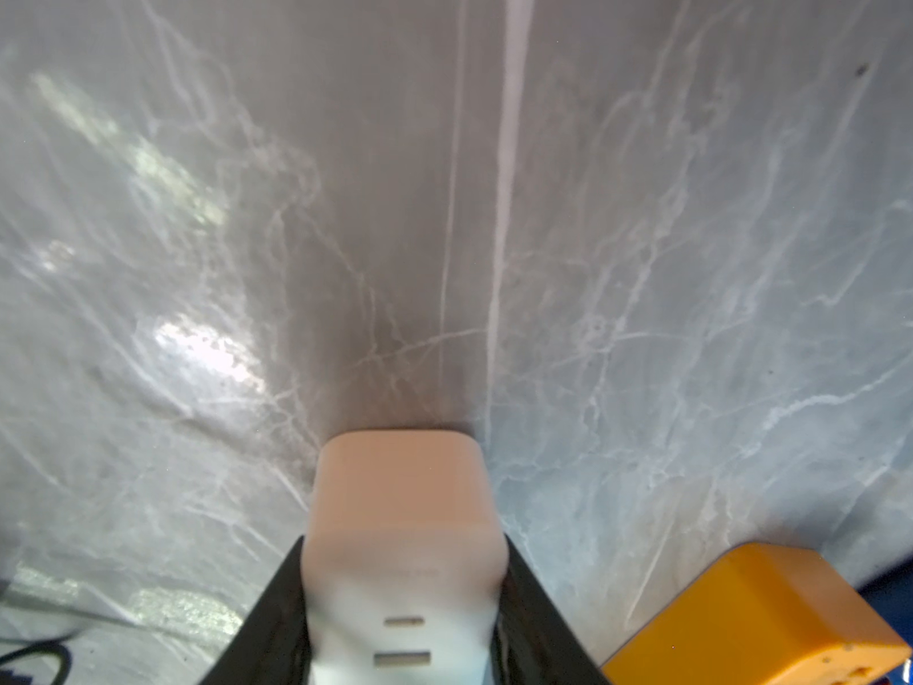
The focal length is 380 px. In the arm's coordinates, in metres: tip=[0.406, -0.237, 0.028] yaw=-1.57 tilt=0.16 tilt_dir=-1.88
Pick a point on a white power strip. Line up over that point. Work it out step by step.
White power strip: at (403, 503)
Spot straight below the gripper: (404, 553)
Error right in the image ~ -0.002 m
Error up in the image ~ 0.030 m
Image right, in the arm's axes = (cos(yaw), sin(yaw)) = (cos(-1.57), sin(-1.57)) = (0.001, -1.000)
Image up, in the arm's axes = (-sin(yaw), cos(yaw)) = (1.000, 0.001)
Move = error right * image right + error up * image up = -0.002 * (0.001, -1.000) + 0.030 * (1.000, 0.001) = (0.030, 0.002) m
Goal = tip + move = (0.406, -0.237) + (0.030, 0.002) = (0.436, -0.235) m
Distance to move = sqrt(0.030**2 + 0.002**2) = 0.030 m
Already lined up (within 0.02 m)? 0.030 >= 0.02, so no
